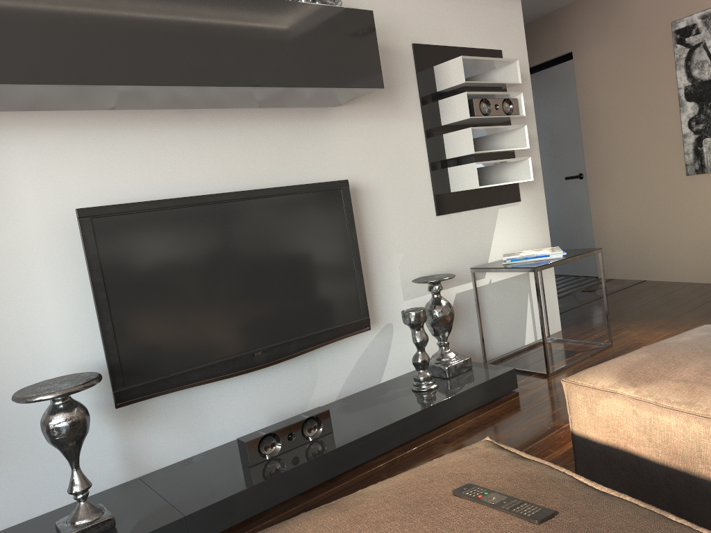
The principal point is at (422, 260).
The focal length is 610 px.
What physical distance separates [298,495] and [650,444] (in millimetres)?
1244

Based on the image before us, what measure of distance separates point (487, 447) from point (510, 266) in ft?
6.06

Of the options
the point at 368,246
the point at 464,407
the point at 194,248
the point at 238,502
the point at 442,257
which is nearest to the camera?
the point at 238,502

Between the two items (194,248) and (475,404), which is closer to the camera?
(194,248)

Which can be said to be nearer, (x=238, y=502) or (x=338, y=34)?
(x=238, y=502)

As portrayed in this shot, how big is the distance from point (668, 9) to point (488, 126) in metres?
2.42

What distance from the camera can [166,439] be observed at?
2335 mm

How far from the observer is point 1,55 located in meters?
1.69

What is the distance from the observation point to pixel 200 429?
95.3 inches

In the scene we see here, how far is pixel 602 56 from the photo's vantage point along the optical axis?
525 centimetres

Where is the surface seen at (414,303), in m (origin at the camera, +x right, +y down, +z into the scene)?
(-0.04, 0.22, 3.16)

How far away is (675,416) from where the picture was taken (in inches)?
59.7

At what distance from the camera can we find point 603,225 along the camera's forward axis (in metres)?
5.57

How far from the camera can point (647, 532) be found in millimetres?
971

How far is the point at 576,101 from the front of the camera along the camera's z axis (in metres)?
5.64

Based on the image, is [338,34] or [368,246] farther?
[368,246]

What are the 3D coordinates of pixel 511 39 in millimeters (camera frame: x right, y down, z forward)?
(539, -1337, 3700)

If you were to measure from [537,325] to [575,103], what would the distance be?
2.70 m

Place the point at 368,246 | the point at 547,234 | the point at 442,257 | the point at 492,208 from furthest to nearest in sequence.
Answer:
the point at 547,234 > the point at 492,208 > the point at 442,257 > the point at 368,246

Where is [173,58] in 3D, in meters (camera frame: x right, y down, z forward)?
(-0.81, -0.66, 2.00)

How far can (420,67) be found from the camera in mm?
3199

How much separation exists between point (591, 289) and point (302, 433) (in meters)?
3.46

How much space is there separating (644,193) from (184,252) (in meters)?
4.01
